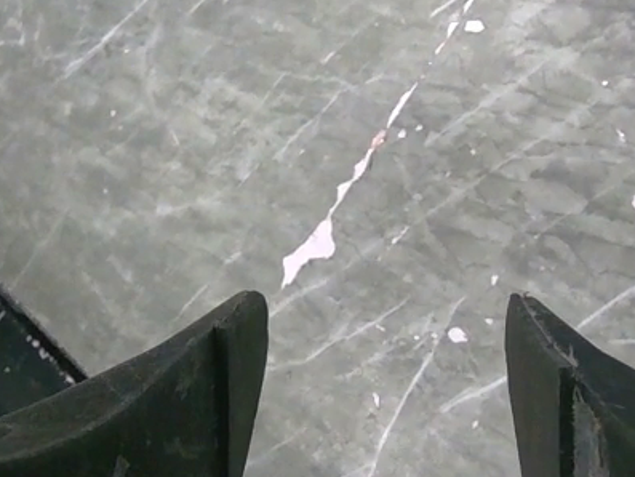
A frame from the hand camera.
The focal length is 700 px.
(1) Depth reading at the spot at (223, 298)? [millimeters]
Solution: I'd estimate 355 mm.
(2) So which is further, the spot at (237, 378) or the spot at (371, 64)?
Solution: The spot at (371, 64) is farther.
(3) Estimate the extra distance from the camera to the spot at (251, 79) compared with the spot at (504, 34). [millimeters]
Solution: My estimate is 60 mm.
